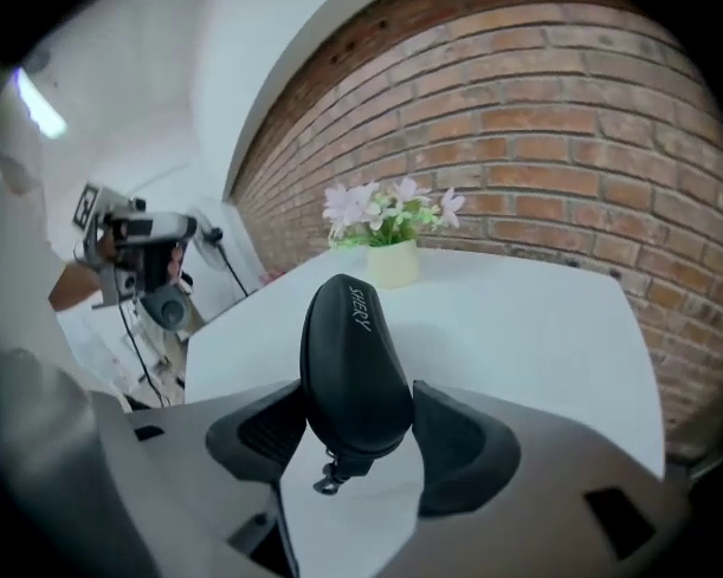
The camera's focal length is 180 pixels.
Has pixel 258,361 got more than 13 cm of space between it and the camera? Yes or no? yes
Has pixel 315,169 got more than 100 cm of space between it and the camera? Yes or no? no
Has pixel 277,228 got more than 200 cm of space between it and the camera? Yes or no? no
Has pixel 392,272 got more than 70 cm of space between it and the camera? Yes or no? no
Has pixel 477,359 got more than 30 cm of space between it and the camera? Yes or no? no
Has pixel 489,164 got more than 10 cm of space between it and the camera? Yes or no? yes
